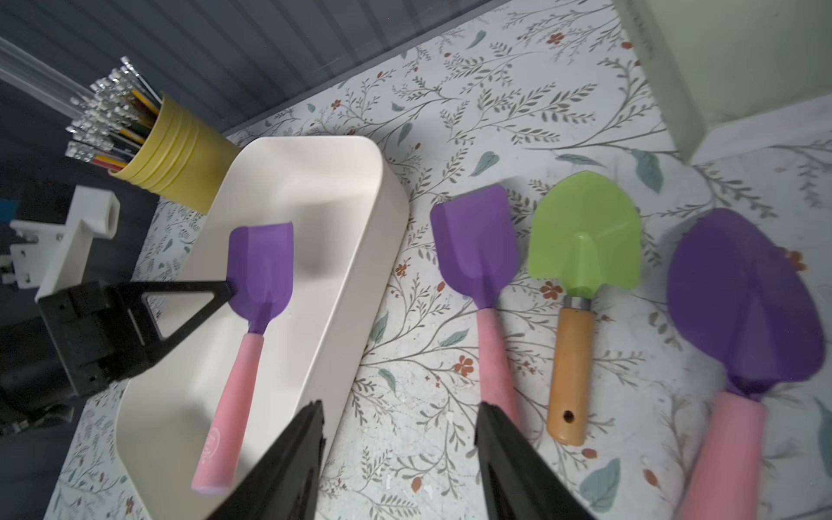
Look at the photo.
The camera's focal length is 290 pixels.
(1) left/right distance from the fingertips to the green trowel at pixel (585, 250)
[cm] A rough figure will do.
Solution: 13 cm right
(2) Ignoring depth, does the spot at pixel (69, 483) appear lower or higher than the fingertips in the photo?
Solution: Lower
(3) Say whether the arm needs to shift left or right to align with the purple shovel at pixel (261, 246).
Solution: Left
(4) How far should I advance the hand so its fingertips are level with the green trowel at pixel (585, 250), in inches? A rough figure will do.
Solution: 5 in
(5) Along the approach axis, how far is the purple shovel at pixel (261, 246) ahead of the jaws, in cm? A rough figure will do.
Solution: 18 cm
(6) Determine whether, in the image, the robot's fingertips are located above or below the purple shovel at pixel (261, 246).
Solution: Below
